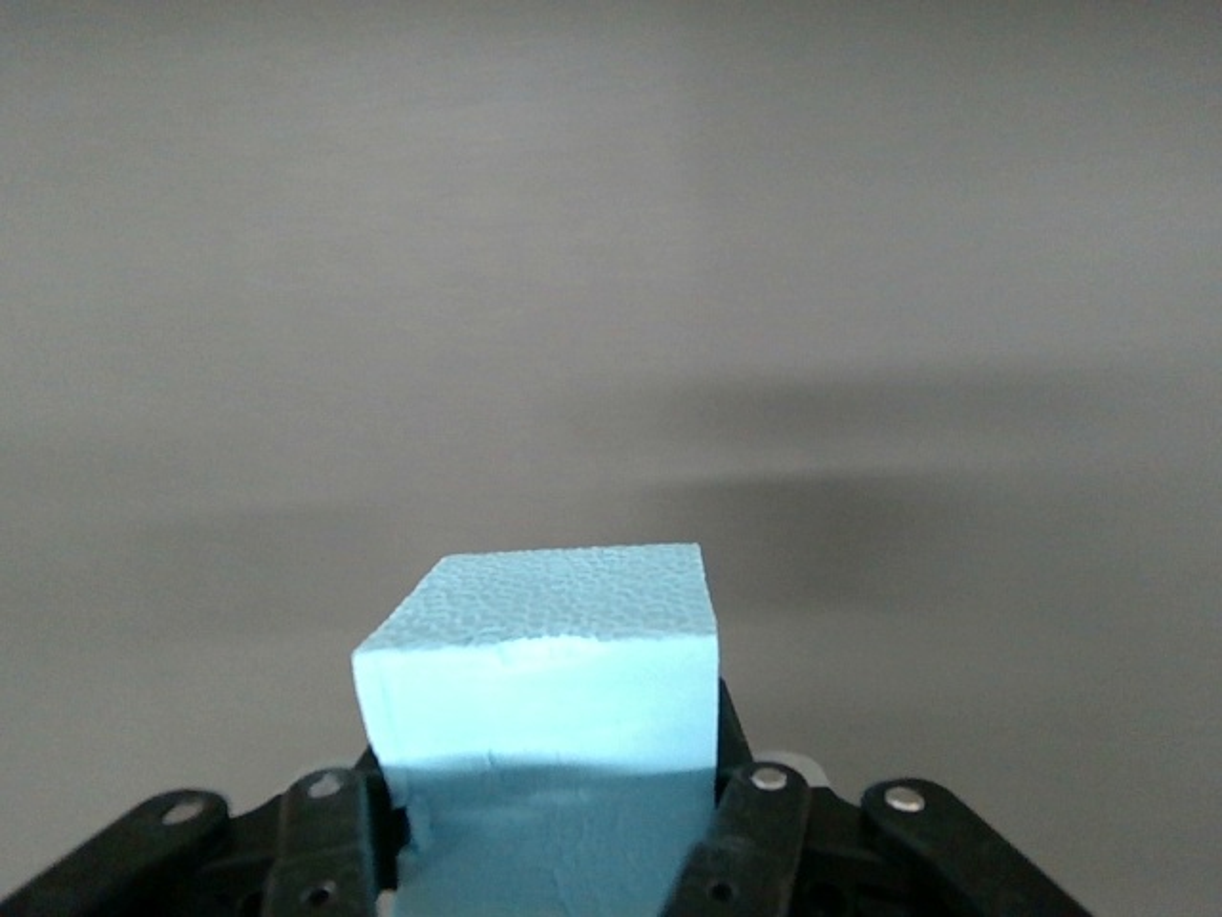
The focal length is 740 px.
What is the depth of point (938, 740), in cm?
40.8
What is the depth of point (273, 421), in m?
0.376
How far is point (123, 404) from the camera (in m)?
0.377
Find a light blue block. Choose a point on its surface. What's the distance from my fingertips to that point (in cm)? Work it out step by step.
Where the fingertips would meet: at (570, 746), depth: about 16.4 cm
Light blue block: at (537, 688), depth: about 11.7 cm
Ahead = object depth - fingertip depth = 11.7 - 16.4 = -4.7 cm
Right of the fingertips: about -0.2 cm
Down from the fingertips: about -2.7 cm
Total distance = sqrt(ahead^2 + right^2 + down^2) = sqrt((-4.7)^2 + (-0.2)^2 + (-2.7)^2) = 5.4 cm
